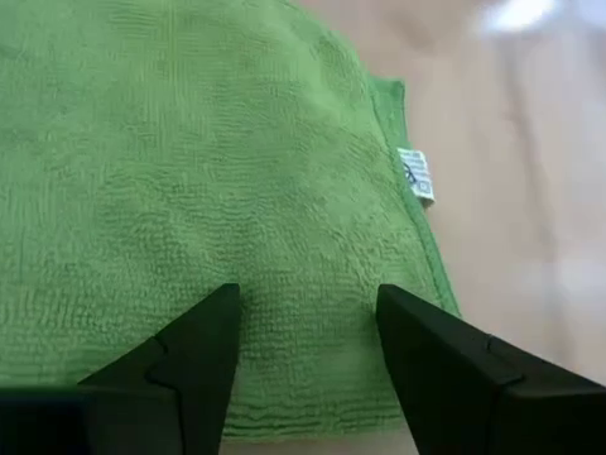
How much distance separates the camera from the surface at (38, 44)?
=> 4.5 in.
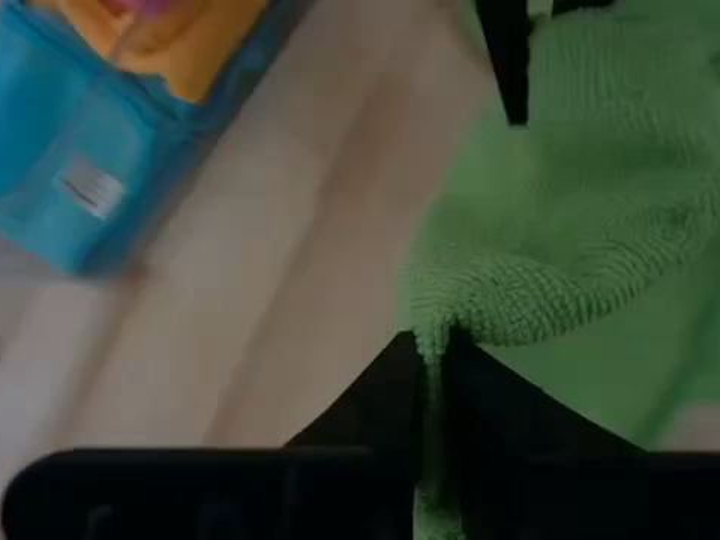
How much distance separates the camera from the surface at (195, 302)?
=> 10.0 in.
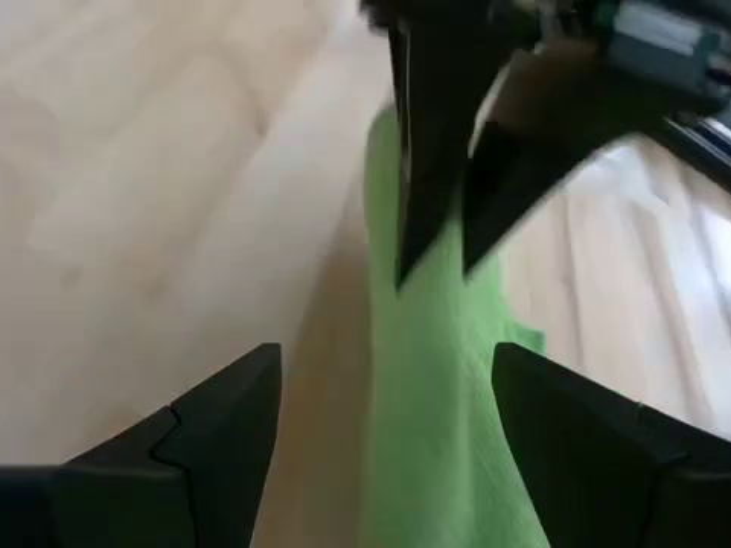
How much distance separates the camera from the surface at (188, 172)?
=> 7.3 in.
